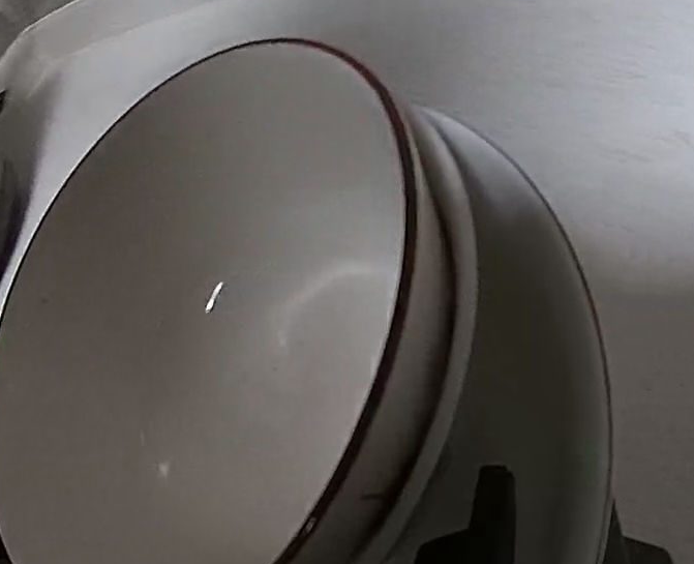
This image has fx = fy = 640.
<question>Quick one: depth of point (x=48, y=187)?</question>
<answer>About 56.2 cm</answer>
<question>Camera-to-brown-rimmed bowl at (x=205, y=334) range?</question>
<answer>About 16.9 cm</answer>
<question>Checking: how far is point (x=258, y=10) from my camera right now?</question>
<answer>About 51.5 cm</answer>
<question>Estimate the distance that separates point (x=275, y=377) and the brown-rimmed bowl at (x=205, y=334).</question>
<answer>About 2.5 cm</answer>
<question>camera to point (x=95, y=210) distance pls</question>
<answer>About 16.2 cm</answer>
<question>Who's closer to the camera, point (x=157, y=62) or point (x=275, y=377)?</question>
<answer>Point (x=275, y=377)</answer>
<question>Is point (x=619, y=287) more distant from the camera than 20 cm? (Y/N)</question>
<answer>Y</answer>
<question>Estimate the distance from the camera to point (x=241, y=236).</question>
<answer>About 16.0 cm</answer>
